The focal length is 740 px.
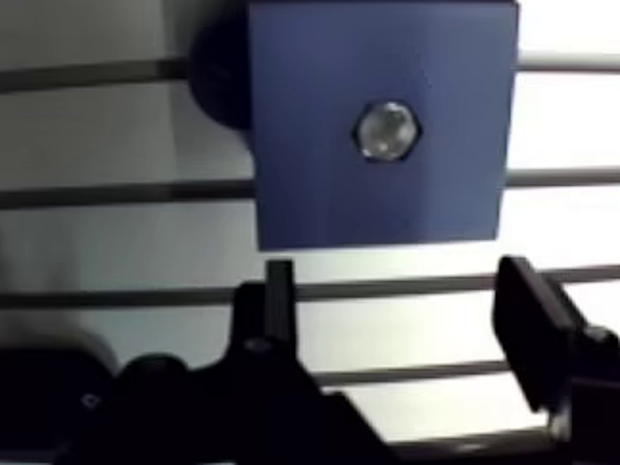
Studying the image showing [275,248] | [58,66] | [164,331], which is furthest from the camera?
[164,331]

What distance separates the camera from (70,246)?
0.29 metres

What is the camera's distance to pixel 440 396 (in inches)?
13.82

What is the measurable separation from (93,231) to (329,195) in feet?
0.40

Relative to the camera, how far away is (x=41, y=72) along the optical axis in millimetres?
261

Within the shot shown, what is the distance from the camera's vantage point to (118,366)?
327 millimetres

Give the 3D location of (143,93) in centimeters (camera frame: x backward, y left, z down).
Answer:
(-26.4, 6.1, -5.1)

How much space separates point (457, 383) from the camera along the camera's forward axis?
34.8 centimetres

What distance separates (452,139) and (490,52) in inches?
1.07

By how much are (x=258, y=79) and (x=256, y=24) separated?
0.01m

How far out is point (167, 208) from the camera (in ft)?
0.95

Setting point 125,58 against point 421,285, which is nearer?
point 125,58

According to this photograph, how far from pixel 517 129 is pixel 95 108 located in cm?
16.4

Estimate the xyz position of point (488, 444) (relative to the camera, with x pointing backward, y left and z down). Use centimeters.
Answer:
(-37.2, -9.5, 11.2)

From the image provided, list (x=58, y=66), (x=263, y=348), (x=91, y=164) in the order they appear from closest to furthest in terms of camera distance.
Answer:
(x=263, y=348) < (x=58, y=66) < (x=91, y=164)

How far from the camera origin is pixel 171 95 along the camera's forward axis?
0.870 feet

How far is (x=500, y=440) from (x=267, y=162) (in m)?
0.24

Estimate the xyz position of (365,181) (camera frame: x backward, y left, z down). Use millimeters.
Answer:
(-210, -16, -14)

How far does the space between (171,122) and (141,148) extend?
0.053ft

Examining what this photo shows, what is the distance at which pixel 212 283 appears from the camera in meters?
0.31

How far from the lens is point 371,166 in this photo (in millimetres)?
208

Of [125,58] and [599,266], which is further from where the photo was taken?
[599,266]
